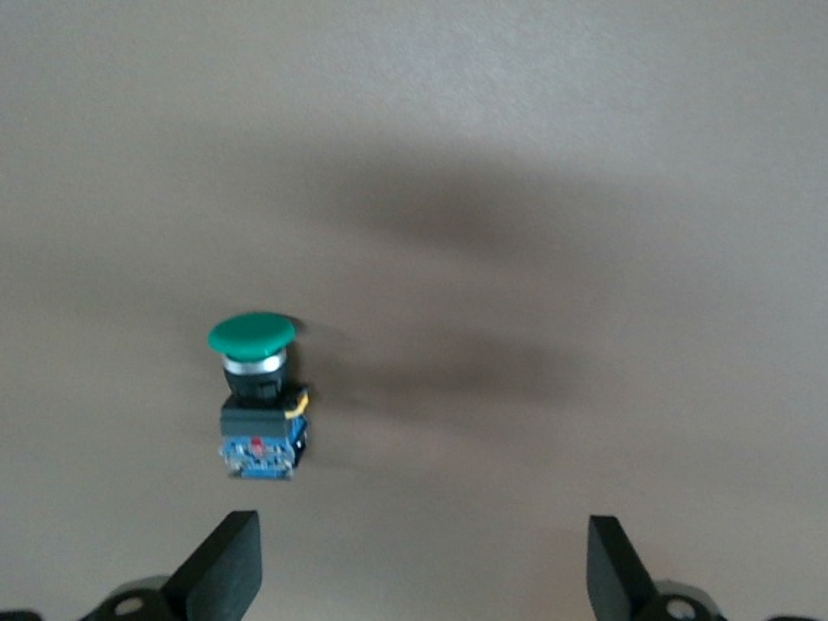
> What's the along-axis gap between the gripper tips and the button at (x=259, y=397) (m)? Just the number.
0.101
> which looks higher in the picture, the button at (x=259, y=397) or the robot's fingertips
the button at (x=259, y=397)
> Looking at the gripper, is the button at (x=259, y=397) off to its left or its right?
left
